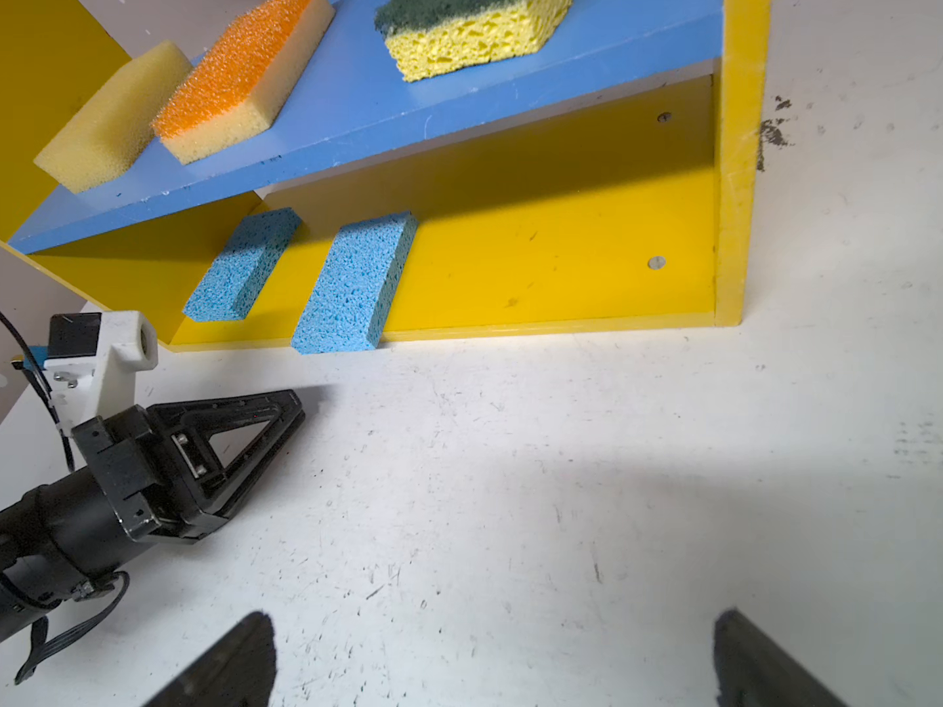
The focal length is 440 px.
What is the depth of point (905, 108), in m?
0.256
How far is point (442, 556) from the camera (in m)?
0.237
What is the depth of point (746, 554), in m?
0.185
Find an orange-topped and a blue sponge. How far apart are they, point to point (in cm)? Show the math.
Orange-topped: pixel (227, 103), depth ≈ 21.9 cm
Blue sponge: pixel (227, 292), depth ≈ 41.1 cm
Difference across the image ≈ 12.6 cm
Depth difference = 41.1 - 21.9 = 19.2 cm
Total distance = √(difference across the image² + depth difference²) = √(12.6² + 19.2²) = 23.0 cm
